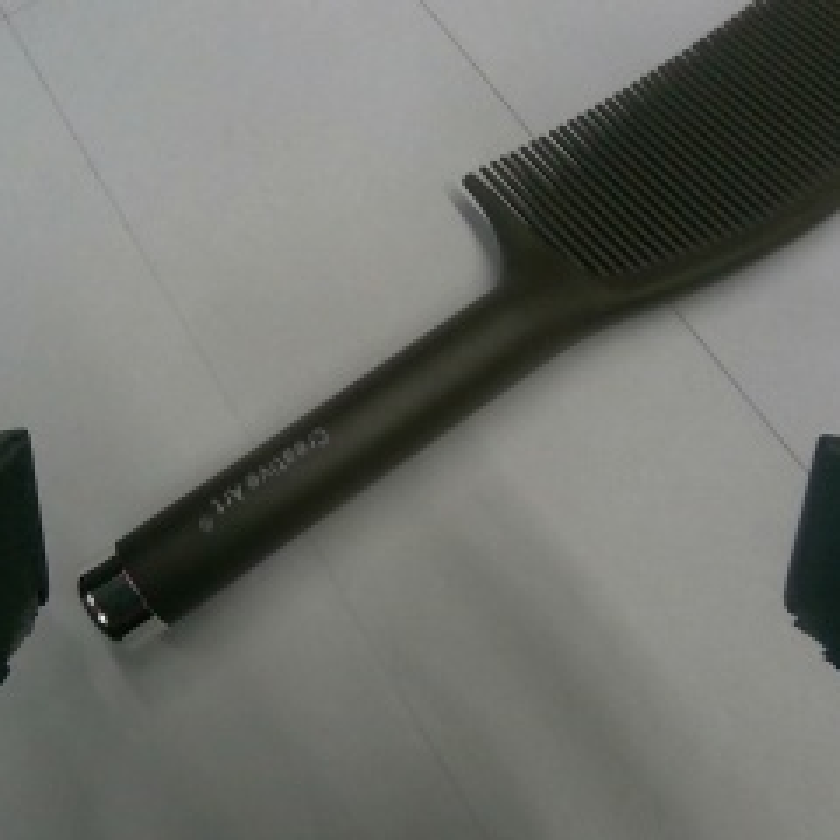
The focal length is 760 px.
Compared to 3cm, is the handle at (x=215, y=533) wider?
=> nope
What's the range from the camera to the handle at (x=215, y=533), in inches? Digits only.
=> 5.5
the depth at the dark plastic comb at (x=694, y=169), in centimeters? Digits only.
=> 16.5
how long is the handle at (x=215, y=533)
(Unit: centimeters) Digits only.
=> 10.8
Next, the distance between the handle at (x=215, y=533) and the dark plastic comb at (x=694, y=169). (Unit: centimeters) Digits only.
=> 12.8
